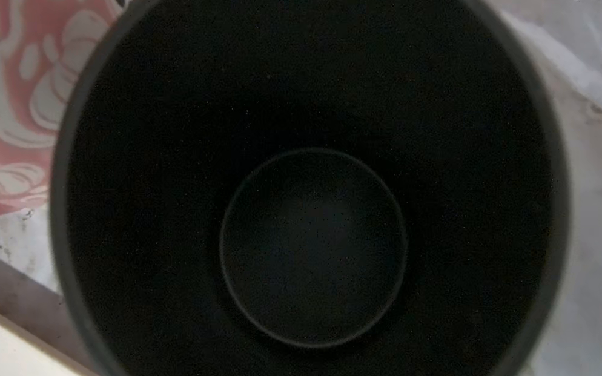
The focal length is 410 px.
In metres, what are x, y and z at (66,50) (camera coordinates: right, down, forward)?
(-0.049, -0.027, 0.083)

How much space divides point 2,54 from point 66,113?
0.018 metres

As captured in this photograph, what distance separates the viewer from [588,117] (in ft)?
0.542

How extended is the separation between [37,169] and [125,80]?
0.045 m

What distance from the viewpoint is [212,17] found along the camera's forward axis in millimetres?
82

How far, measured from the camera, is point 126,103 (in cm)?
7.7

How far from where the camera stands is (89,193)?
0.071 meters

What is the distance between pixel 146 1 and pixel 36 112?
0.117 ft

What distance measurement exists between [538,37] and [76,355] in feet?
0.717

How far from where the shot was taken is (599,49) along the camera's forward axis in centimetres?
16.9

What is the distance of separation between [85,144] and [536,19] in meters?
0.176

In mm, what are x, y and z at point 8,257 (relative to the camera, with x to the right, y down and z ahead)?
(-122, 27, 163)

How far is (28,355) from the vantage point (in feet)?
0.503

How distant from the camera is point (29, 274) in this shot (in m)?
0.162

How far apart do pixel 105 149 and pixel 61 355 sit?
11.6 cm

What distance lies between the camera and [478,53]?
0.077 metres

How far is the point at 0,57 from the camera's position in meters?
0.070

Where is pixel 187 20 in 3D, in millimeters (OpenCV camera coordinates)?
(-22, -30, 79)
